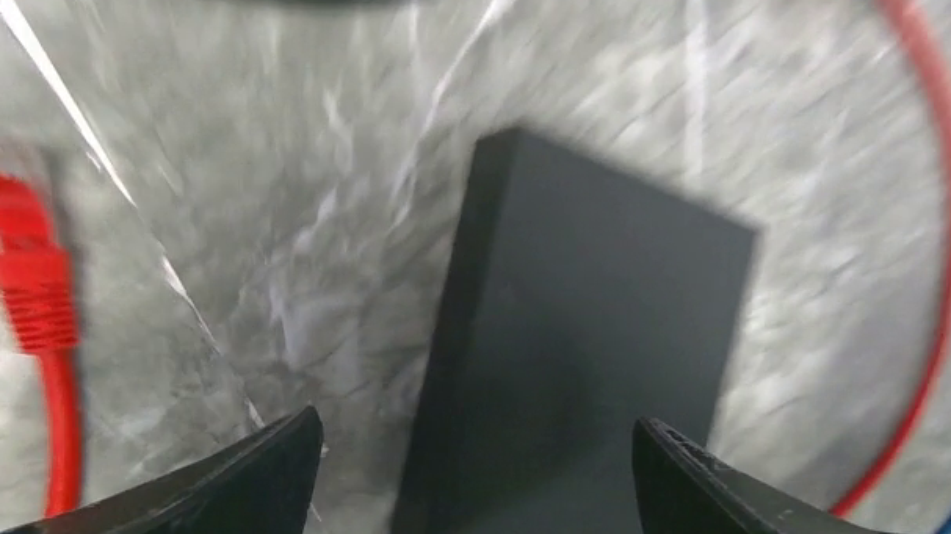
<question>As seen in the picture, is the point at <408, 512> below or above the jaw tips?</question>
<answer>below</answer>
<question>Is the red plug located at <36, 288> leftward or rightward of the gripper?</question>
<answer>left</answer>
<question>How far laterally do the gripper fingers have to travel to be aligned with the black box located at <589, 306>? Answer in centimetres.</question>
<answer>right 3.1</answer>
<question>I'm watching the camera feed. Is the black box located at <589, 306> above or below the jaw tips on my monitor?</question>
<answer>above</answer>
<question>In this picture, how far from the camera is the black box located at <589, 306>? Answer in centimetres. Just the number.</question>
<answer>17.4</answer>
